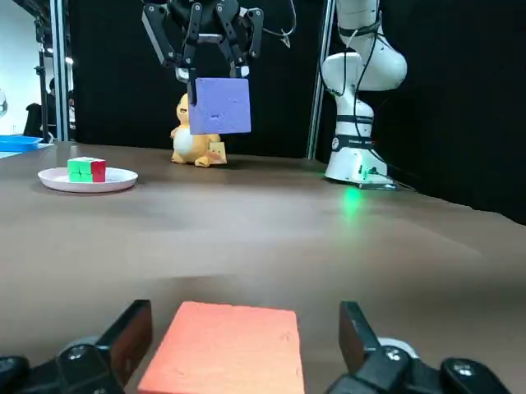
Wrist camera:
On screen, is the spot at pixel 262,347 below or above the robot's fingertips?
below

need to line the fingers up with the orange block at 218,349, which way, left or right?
left

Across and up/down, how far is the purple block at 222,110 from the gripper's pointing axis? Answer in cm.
left 4.3 cm and up 12.7 cm

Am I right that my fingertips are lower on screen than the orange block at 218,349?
no

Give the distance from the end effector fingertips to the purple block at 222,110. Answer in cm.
approx. 26.1 cm

